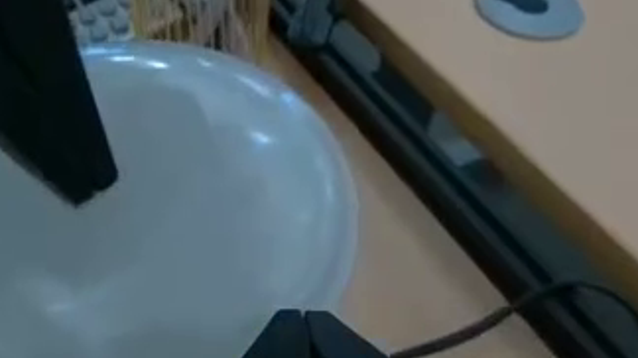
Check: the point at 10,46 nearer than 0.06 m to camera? nope
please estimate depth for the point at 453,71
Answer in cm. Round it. around 43 cm
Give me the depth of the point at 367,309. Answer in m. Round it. around 0.31 m
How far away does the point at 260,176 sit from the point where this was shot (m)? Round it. around 0.15 m
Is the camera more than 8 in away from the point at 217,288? nope
